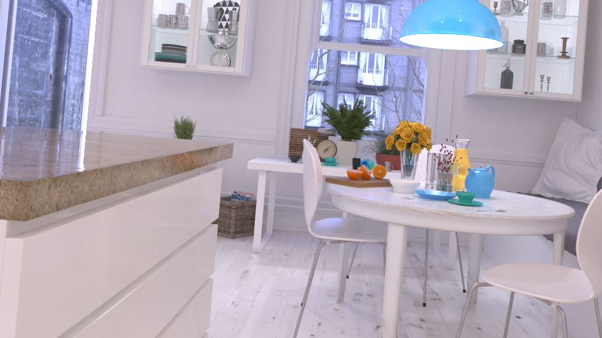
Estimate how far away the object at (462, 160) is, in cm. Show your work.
Opposite edges: (460, 139), (460, 190)
True size ≈ 26.0 cm
Apparent size = 190 − 139 = 51 px
Focal length ≈ 580 px
Depth = focal length × true size ÷ apparent size = 580 × 26.0 ÷ 51 = 295.7 cm
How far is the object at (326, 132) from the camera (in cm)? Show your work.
Opposite edges: (317, 131), (337, 132)
True size ≈ 15.3 cm
Apparent size = √((337 − 317)² + (132 − 131)²) = 20 px
Depth = focal length × true size ÷ apparent size = 580 × 15.3 ÷ 20 = 443.7 cm
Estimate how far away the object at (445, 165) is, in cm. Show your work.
Opposite edges: (446, 144), (442, 191)
True size ≈ 22.4 cm
Apparent size = √((446 − 442)² + (191 − 144)²) = 47 px
Depth = focal length × true size ÷ apparent size = 580 × 22.4 ÷ 47 = 276.4 cm
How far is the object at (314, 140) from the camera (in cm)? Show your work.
Opposite edges: (289, 139), (328, 139)
True size ≈ 30.4 cm
Apparent size = 328 − 289 = 39 px
Depth = focal length × true size ÷ apparent size = 580 × 30.4 ÷ 39 = 452.1 cm
